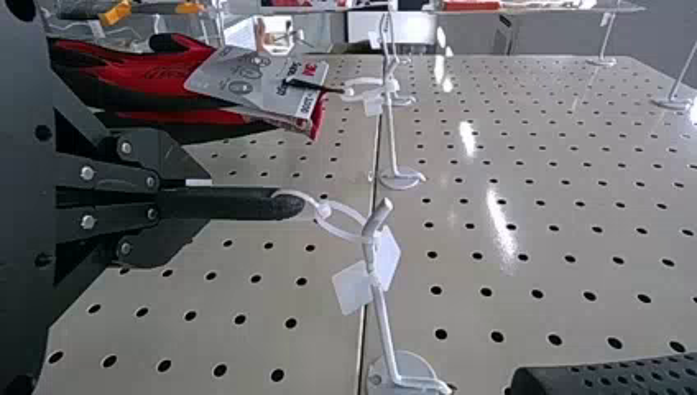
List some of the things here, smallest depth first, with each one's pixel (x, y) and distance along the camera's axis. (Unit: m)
- white display hook: [396, 372]; 0.160 m
- red black packaged glove: [129, 89]; 0.239 m
- white display hook: [396, 176]; 0.303 m
- white display hook: [671, 102]; 0.414 m

